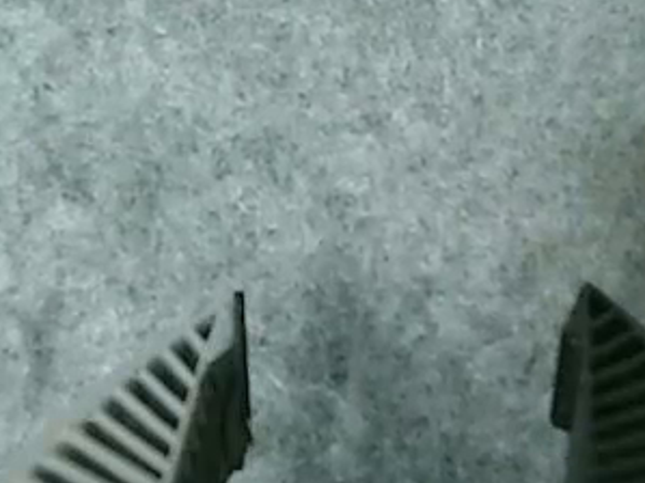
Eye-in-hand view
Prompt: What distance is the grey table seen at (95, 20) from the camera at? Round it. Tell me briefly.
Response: Measured from the camera, the grey table seen at (95, 20) is 16cm away.

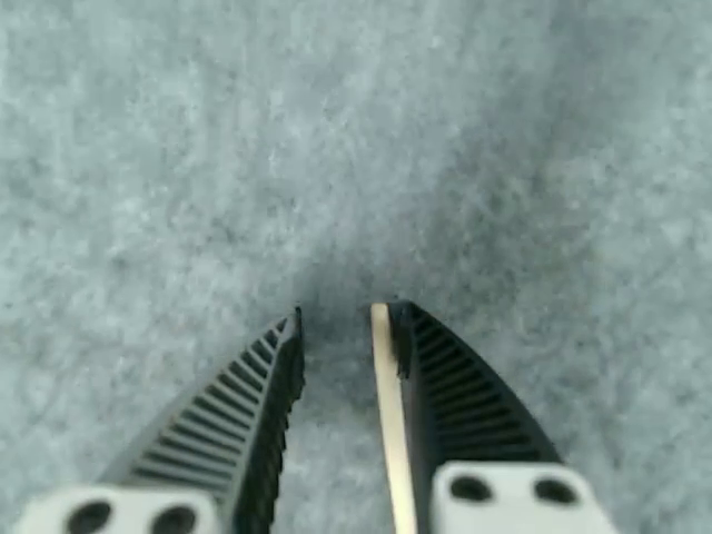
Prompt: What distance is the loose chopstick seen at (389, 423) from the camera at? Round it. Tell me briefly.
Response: Measured from the camera, the loose chopstick seen at (389, 423) is 13cm away.

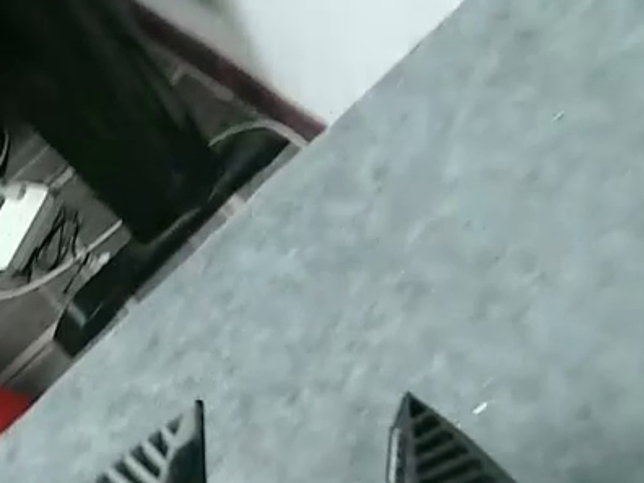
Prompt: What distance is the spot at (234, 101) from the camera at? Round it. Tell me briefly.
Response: Measured from the camera, the spot at (234, 101) is 139cm away.

